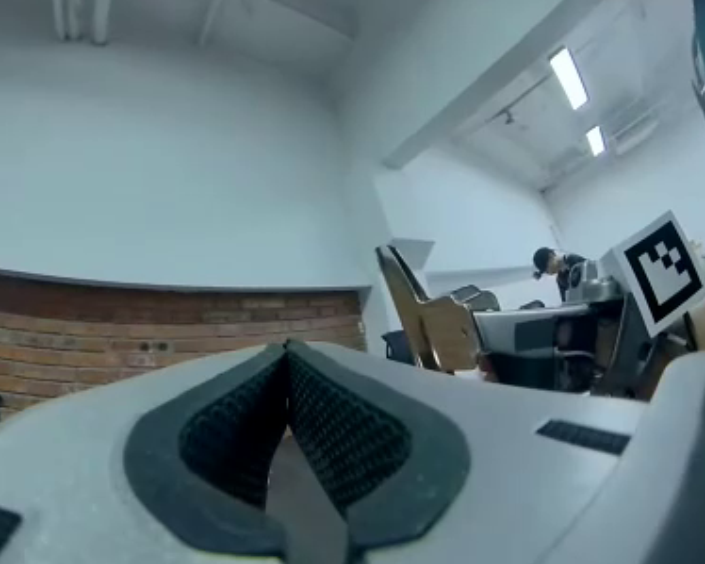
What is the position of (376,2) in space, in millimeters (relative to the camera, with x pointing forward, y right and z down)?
(1441, 304, -1909)

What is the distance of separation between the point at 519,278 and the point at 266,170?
3.102 m

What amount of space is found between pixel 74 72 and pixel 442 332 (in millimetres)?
1769

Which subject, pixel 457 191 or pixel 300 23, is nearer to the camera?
pixel 300 23

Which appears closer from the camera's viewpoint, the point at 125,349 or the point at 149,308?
the point at 125,349

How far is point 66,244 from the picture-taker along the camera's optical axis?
0.682m

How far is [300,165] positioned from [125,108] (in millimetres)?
1009

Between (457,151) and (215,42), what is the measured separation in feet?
9.415

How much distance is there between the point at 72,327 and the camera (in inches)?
29.50

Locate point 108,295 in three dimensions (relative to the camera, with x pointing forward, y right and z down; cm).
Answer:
(85.8, -91.1, 10.8)

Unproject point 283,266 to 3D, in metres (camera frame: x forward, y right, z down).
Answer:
(1.288, -0.310, -0.062)

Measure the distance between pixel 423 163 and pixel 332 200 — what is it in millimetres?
1301

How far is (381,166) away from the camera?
166.1 centimetres

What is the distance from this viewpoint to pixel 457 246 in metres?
2.363

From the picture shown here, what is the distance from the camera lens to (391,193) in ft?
5.329

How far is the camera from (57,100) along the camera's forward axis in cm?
64.5

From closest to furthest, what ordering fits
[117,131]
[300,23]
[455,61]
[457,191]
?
1. [117,131]
2. [455,61]
3. [300,23]
4. [457,191]

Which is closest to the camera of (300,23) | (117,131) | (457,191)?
(117,131)

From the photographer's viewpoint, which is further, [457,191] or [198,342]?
[457,191]

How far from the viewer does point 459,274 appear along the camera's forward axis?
2252 millimetres

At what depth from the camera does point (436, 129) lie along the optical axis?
4.982 ft

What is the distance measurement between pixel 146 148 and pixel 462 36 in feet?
5.664

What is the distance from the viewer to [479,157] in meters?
3.707
